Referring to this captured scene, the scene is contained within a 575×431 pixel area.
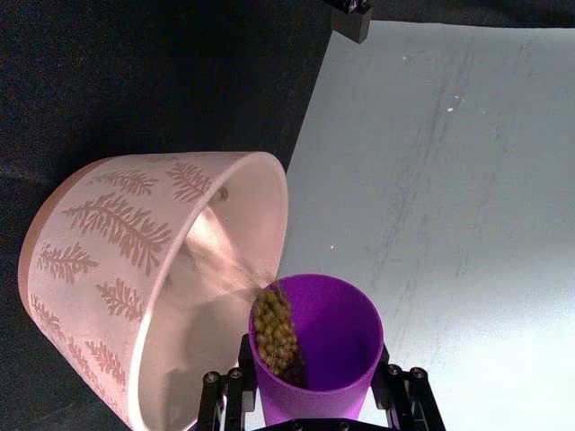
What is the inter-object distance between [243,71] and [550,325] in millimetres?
665

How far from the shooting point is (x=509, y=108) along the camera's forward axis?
0.66 meters

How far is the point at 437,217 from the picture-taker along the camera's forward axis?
671 mm

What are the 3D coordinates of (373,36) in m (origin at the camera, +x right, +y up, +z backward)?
(0.182, 0.379, -0.741)

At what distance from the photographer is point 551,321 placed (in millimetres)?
607

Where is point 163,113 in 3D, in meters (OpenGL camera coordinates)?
(-0.072, 0.059, -0.204)

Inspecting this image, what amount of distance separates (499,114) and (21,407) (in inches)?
30.73

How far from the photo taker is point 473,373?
0.63 metres

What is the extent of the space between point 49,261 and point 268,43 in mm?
246

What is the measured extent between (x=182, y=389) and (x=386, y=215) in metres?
0.57

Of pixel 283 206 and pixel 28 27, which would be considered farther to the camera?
pixel 283 206

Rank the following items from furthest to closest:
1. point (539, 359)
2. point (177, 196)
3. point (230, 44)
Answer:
point (539, 359), point (230, 44), point (177, 196)

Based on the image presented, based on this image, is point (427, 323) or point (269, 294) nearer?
point (269, 294)

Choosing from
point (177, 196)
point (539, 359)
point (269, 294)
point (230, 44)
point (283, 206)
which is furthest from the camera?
point (539, 359)

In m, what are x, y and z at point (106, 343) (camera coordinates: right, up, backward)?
(-0.059, -0.042, -0.116)

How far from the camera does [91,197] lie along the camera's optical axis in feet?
0.46

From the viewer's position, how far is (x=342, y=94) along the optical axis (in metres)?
0.74

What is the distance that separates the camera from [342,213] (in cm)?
71.5

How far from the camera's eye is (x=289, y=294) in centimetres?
15.8

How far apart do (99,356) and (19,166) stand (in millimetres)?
80

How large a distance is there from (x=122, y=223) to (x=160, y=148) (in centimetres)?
9.9

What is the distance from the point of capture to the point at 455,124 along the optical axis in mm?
681

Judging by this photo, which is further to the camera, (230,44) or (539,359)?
(539,359)
